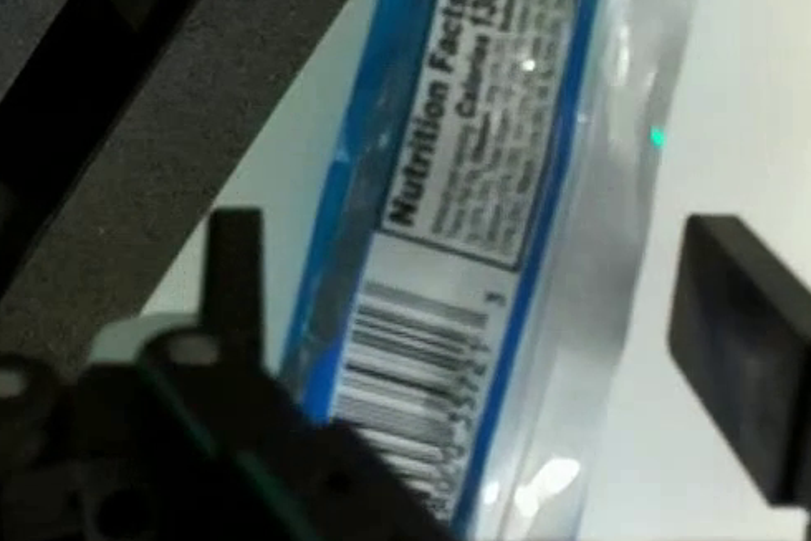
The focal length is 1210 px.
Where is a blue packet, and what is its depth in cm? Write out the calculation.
Position in the image: (482, 207)
Edges: (343, 122), (650, 195)
Span in pixels = √((650 − 343)² + (195 − 122)²) = 316 px
Physical span ≈ 4.2 cm
Distance from the camera = focal length × physical span ÷ span in pixels = 1210 × 4.2 ÷ 316 = 16.1 cm
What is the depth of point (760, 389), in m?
0.138
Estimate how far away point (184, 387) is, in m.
0.117
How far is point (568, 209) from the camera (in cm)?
15.6
